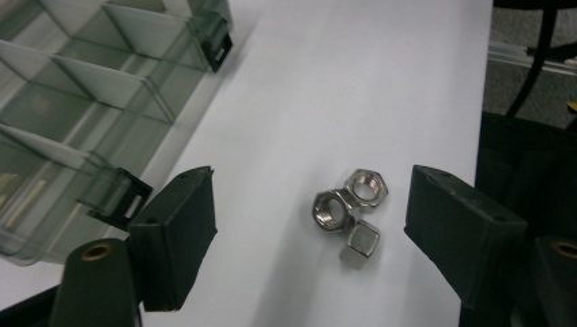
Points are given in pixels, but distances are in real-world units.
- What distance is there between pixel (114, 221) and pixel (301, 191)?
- 0.097m.
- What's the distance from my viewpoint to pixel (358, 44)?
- 0.217m.
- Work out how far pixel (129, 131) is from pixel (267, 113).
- 0.081m.
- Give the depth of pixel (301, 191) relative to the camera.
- 0.167m.
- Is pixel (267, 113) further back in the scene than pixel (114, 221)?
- Yes.
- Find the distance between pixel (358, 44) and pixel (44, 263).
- 0.238m.
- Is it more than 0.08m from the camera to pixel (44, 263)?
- Yes.
